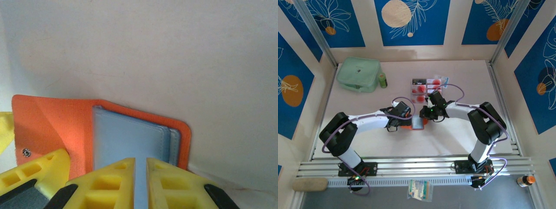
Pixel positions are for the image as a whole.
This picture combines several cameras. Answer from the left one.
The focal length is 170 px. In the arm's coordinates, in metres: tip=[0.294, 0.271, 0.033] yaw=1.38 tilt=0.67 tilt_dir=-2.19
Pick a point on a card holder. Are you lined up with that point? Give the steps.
Card holder: pixel (56, 126)
Going straight down, the gripper lands at: (154, 155)
Offset right in the picture ~ -0.083 m
Offset up in the picture ~ 0.005 m
Picture right, in the arm's axes = (cos(yaw), sin(yaw)) = (cos(1.38), sin(1.38)) = (0.190, 0.982)
Picture up, in the arm's axes = (-sin(yaw), cos(yaw)) = (-0.982, 0.190)
Move = offset right * picture right + offset up * picture up = -0.083 * (0.190, 0.982) + 0.005 * (-0.982, 0.190) = (-0.021, -0.081) m
Goal = tip + move = (0.294, 0.271) + (-0.021, -0.081) = (0.273, 0.190) m
Length of the move = sqrt((-0.021)**2 + (-0.081)**2) = 0.084 m
Lined up (within 0.02 m)? 0.084 >= 0.02, so no
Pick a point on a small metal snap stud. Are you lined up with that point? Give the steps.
Small metal snap stud: pixel (27, 152)
Going straight down, the gripper lands at: (154, 155)
Offset right in the picture ~ -0.117 m
Offset up in the picture ~ -0.024 m
Picture right, in the arm's axes = (cos(yaw), sin(yaw)) = (cos(1.38), sin(1.38)) = (0.190, 0.982)
Picture up, in the arm's axes = (-sin(yaw), cos(yaw)) = (-0.982, 0.190)
Move = offset right * picture right + offset up * picture up = -0.117 * (0.190, 0.982) + (-0.024) * (-0.982, 0.190) = (0.001, -0.119) m
Goal = tip + move = (0.294, 0.271) + (0.001, -0.119) = (0.295, 0.152) m
Length of the move = sqrt(0.001**2 + (-0.119)**2) = 0.119 m
Lined up (within 0.02 m)? 0.119 >= 0.02, so no
